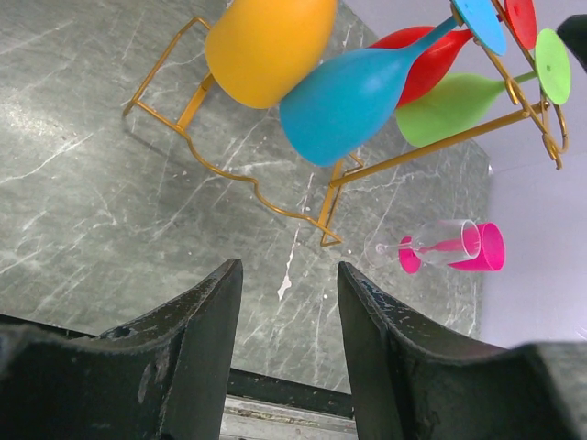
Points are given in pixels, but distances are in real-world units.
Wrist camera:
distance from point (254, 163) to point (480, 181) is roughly 73 cm
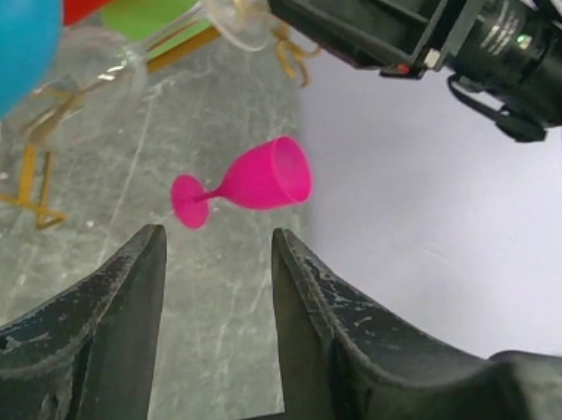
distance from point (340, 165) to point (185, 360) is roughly 51 cm
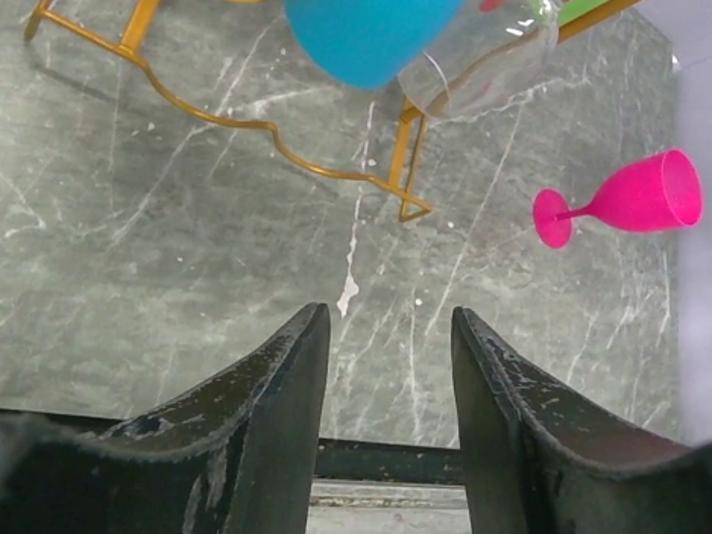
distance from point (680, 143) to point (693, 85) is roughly 12 cm
